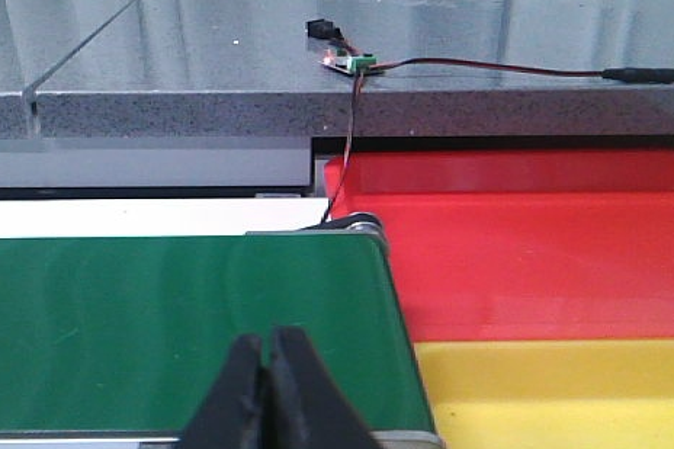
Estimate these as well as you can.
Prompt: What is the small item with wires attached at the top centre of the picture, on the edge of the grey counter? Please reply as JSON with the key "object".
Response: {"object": "small circuit board with a green terminal connector"}

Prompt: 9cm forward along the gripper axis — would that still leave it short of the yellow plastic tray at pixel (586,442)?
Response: Yes.

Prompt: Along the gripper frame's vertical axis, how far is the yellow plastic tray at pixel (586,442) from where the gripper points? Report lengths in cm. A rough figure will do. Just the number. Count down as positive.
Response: 16

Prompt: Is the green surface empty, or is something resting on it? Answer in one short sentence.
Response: The green surface is empty, with only the dark gripper showing in front of it.

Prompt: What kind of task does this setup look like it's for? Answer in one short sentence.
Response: It looks like a conveyor-belt sorting setup with coloured areas beside the belt, though nothing is being handled right now.

